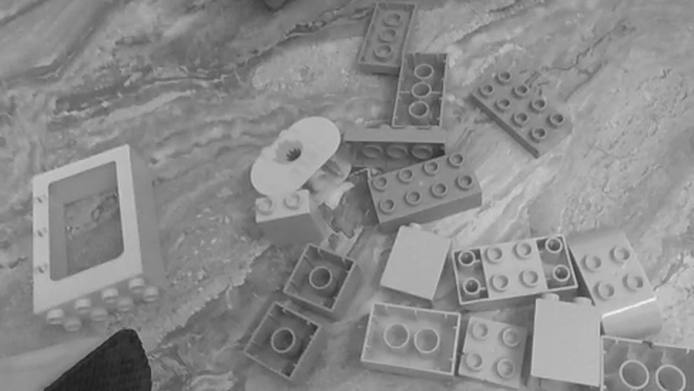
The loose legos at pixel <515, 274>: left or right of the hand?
right
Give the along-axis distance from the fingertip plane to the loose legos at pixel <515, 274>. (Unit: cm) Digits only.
18.0
